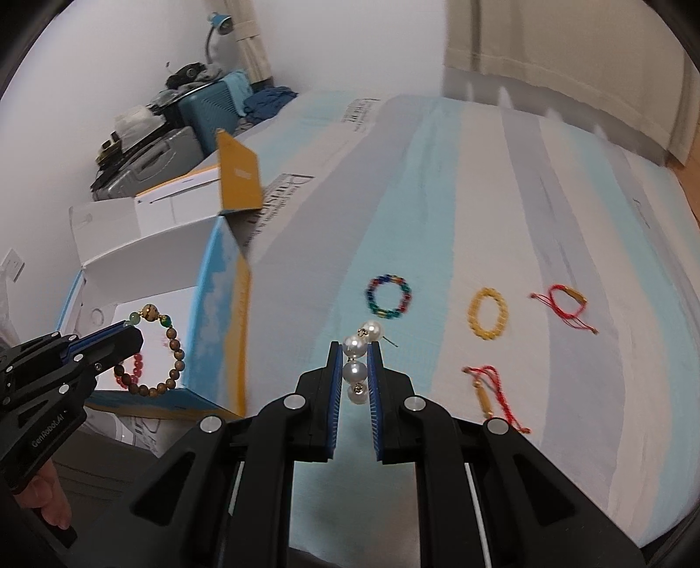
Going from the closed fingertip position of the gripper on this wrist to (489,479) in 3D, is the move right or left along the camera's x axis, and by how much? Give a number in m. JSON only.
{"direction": "right", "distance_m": 0.032}

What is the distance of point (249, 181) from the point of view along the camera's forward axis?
17.12 inches

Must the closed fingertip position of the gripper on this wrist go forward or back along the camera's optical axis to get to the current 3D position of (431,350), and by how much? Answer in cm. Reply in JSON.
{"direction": "forward", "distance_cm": 17.1}

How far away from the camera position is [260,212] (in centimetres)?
51.7

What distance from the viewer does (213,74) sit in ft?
2.509

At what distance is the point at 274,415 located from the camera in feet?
0.222

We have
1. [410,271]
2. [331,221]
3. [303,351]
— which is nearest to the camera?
[303,351]

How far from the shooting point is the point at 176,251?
1.101 ft

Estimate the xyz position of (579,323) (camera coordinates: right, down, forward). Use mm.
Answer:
(319, 57, 287)

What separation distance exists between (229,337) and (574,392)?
0.427 m

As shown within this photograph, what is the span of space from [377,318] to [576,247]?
409 mm

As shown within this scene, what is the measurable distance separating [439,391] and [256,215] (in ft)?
1.501

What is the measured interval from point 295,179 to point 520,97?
99.4cm

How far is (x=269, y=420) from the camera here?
0.066m

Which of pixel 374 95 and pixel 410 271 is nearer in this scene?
pixel 410 271

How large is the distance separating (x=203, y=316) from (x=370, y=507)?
0.252 meters

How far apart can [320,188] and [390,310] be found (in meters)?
0.338

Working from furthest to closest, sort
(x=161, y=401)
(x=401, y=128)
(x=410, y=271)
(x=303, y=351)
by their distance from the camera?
(x=401, y=128) → (x=410, y=271) → (x=303, y=351) → (x=161, y=401)

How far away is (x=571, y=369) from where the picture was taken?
0.252m

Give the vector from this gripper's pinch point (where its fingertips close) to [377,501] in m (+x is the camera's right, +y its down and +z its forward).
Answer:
(0.019, 0.179, 0.074)

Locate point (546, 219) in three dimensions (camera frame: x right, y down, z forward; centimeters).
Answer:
(38.1, -13.1, 43.7)

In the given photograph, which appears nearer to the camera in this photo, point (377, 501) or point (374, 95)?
point (377, 501)

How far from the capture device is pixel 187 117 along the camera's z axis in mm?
765

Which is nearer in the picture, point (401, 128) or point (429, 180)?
point (429, 180)

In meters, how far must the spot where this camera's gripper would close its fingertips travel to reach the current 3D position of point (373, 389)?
0.042

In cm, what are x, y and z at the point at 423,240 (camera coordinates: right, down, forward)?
(10.6, -7.0, 41.9)

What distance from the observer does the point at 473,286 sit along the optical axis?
0.350 metres
